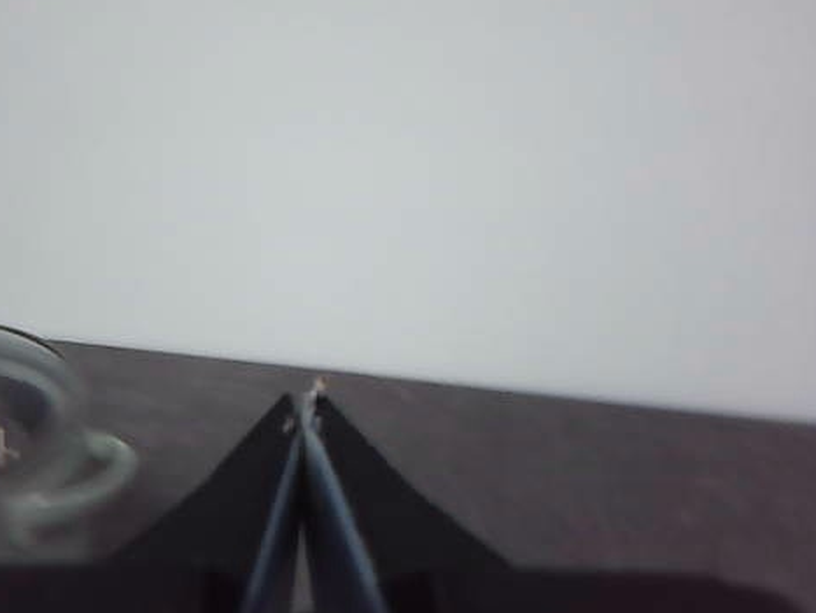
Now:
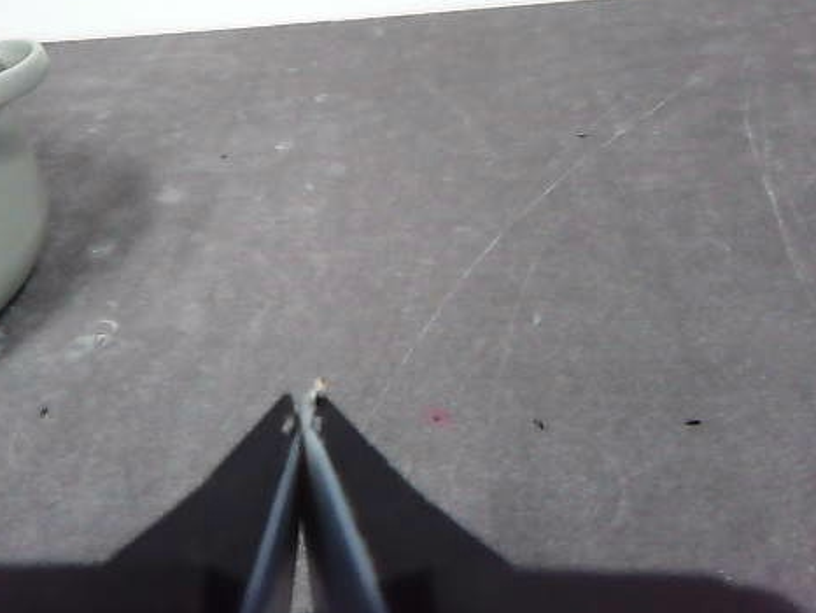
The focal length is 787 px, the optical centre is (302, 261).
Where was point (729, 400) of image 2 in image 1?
out of view
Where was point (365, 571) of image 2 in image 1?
on the gripper
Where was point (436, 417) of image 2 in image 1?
out of view
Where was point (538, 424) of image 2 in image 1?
out of view
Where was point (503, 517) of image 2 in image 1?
out of view
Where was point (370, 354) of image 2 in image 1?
out of view
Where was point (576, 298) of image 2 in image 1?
out of view
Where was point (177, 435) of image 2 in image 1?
out of view
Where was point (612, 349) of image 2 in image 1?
out of view
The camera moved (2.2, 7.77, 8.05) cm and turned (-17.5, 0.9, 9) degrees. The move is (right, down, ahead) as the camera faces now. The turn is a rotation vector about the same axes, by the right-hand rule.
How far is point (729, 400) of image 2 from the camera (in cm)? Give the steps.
Same point in image 1: out of view, so can't triangulate
Estimated depth ≈ 28.8 cm
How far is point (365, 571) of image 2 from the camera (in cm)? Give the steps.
Same point in image 1: it moves with the camera, so can't triangulate
Estimated depth ≈ 8.0 cm
